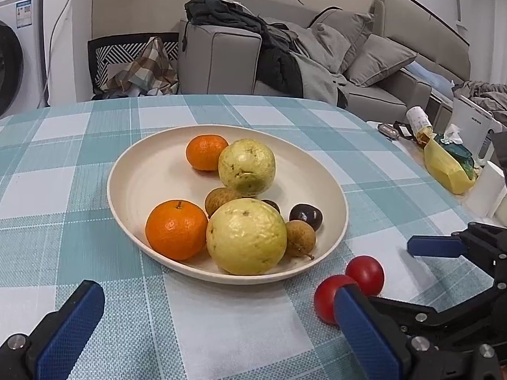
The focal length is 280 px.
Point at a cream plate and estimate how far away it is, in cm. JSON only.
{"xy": [152, 172], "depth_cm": 25.0}
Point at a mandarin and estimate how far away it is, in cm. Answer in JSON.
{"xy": [204, 149], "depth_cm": 23.9}
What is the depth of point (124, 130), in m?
0.328
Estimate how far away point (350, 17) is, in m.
1.083
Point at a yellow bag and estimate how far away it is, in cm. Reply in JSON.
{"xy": [441, 164], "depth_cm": 49.8}
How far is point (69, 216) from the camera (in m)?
0.204
